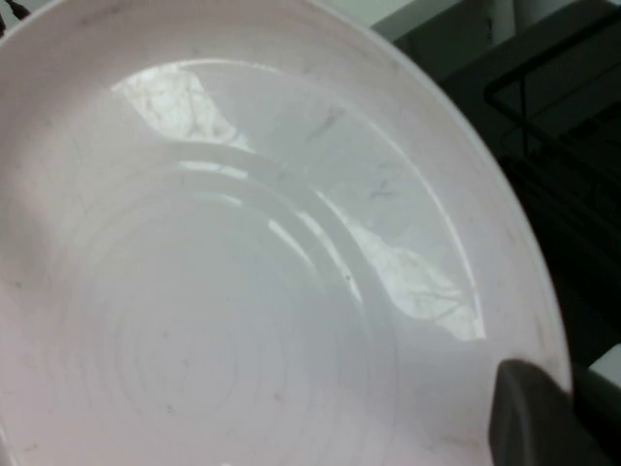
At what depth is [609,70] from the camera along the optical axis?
0.593m

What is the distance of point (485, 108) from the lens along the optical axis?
24.25 inches

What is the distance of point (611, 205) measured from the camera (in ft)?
1.605

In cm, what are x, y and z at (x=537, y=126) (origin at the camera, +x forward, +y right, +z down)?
(57.1, 22.0, -11.5)

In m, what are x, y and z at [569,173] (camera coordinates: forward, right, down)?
(0.521, 0.228, -0.064)

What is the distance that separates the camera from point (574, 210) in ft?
1.626

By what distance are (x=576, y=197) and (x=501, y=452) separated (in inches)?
17.28

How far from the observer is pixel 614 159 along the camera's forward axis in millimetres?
516

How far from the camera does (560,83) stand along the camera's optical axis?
23.75 inches

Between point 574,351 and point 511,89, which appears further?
point 511,89

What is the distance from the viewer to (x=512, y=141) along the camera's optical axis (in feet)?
1.892

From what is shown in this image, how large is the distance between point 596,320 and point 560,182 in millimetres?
131

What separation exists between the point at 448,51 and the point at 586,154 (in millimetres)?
477

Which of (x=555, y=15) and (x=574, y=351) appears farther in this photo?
(x=555, y=15)

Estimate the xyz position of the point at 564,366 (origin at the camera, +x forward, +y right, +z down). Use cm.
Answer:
(11.0, 4.7, 2.2)

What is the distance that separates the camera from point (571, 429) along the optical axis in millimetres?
89

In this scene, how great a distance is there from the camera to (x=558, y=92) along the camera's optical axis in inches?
23.46

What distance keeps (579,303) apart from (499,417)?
386 mm

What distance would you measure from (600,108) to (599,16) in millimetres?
144

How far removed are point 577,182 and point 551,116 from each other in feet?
0.328
